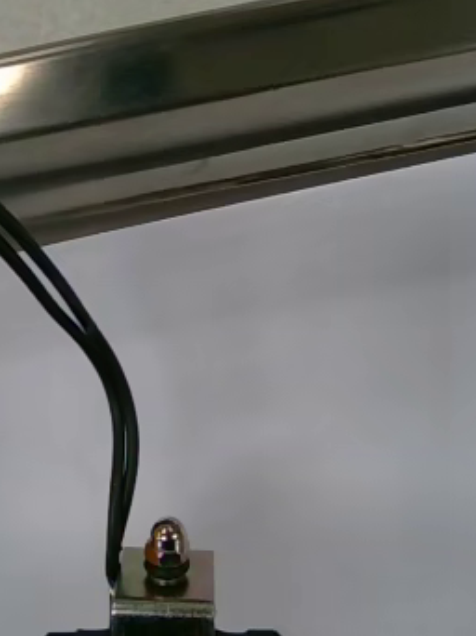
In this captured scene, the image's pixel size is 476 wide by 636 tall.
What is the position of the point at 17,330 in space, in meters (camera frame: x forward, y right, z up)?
(0.128, -0.039, -0.002)

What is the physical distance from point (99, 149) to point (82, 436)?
0.179 ft

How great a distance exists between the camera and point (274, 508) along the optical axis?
14.1 cm

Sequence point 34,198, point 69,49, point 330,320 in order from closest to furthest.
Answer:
point 69,49 → point 34,198 → point 330,320

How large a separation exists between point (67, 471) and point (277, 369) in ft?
0.142

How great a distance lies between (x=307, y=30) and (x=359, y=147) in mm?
33

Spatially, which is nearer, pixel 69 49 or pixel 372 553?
pixel 69 49

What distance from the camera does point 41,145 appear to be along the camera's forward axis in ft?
0.327

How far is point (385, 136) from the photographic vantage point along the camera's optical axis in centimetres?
12.7

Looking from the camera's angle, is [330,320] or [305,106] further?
[330,320]

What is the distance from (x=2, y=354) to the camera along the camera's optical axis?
12.8 cm

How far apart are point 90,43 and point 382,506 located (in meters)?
0.100

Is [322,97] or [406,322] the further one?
[406,322]

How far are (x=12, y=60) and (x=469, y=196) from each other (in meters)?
0.084

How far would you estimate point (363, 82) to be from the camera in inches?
4.14

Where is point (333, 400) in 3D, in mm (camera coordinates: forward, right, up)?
(139, 18, -15)

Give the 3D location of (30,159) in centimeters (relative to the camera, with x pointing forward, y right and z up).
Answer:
(10.3, -3.0, 2.3)

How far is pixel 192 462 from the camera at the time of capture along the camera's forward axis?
137 millimetres

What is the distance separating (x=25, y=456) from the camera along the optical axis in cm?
13.2

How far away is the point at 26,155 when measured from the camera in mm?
101

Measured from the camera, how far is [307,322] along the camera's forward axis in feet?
0.446

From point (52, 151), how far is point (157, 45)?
0.82 inches

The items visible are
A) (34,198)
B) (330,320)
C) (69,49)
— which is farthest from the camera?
(330,320)
